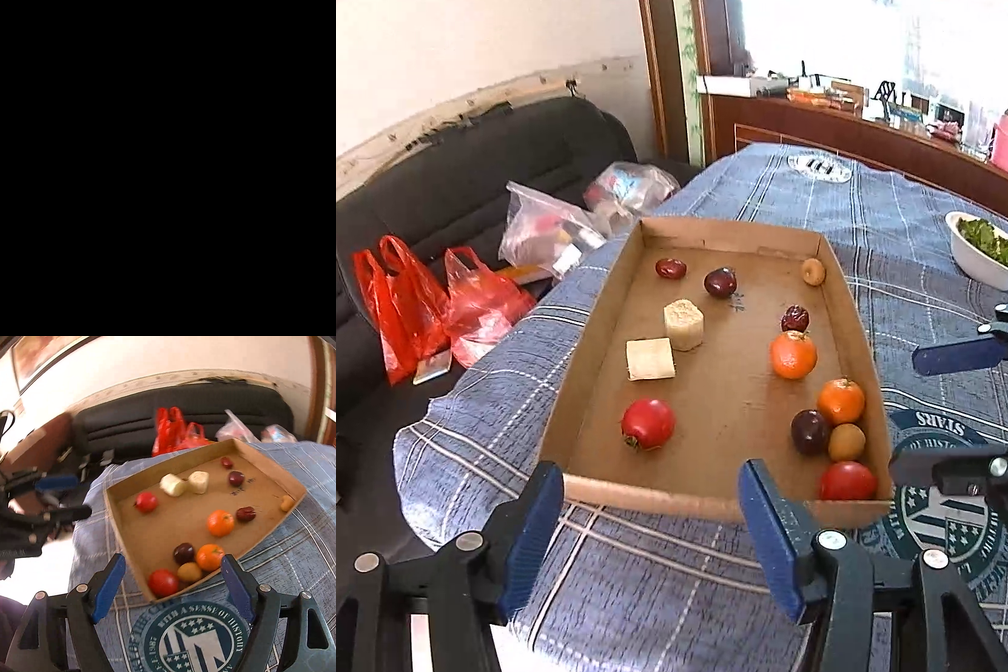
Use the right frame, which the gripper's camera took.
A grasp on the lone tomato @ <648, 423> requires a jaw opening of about 3.3 cm.
